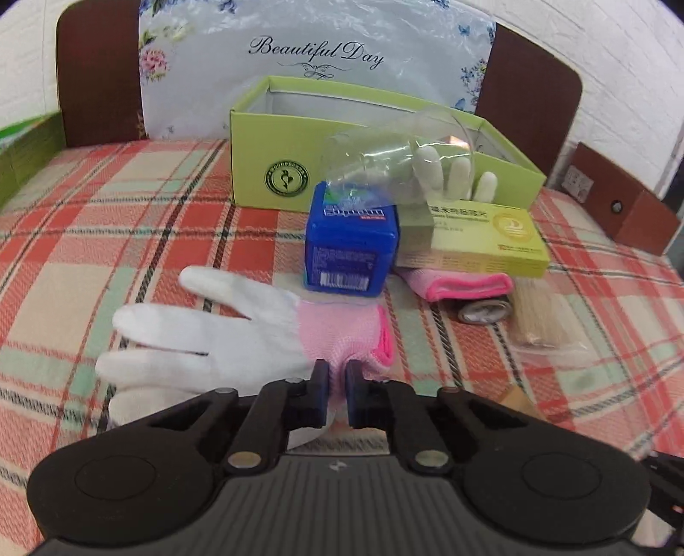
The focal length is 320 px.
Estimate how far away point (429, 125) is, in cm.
15.9
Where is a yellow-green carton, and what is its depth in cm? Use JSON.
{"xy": [479, 244], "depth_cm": 20.5}
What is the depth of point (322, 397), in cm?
9.9
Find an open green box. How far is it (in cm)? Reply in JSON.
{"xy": [299, 171], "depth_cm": 23.6}
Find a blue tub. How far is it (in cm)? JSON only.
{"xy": [351, 252], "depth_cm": 18.3}
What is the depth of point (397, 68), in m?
0.339
